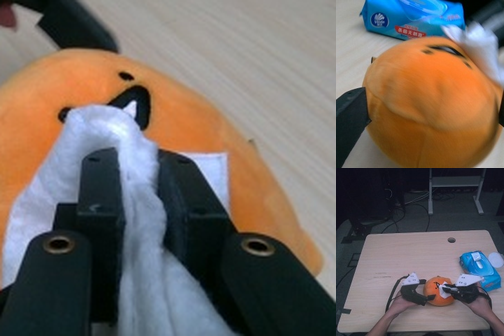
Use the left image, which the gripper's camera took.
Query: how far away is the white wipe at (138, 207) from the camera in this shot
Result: 8.9 cm.
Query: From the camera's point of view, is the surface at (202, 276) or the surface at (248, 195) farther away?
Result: The surface at (248, 195).
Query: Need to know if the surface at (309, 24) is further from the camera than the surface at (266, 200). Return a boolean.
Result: True
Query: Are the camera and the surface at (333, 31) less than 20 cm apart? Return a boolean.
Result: False
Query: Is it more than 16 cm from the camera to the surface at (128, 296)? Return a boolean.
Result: False
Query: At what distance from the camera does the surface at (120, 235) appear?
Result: 7.8 cm.
